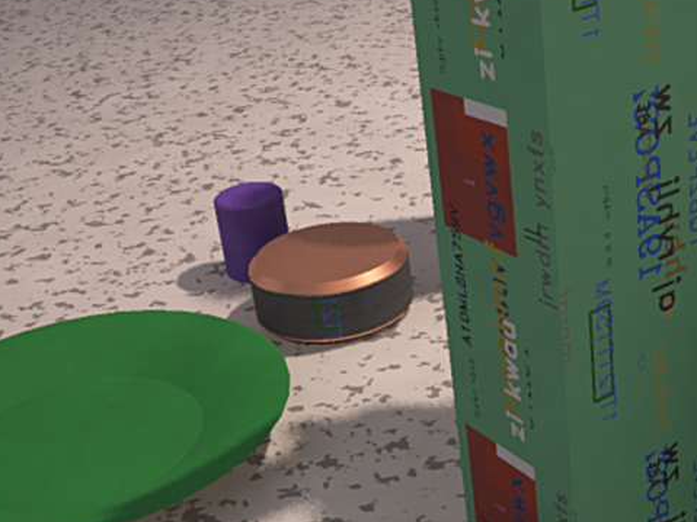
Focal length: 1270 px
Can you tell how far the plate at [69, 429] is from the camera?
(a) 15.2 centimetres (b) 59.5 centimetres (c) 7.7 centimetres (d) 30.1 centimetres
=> (b)
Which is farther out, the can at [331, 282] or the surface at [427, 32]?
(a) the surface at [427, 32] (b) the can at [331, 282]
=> (b)
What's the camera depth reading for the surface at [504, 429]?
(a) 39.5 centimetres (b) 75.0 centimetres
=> (a)
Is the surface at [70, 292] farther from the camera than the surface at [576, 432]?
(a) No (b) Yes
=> (b)
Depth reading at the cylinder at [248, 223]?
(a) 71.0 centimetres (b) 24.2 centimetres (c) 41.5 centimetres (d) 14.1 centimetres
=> (a)
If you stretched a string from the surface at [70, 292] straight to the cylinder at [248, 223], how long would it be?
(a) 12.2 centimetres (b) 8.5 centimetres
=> (a)
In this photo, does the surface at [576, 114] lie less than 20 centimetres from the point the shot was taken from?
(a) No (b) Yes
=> (a)
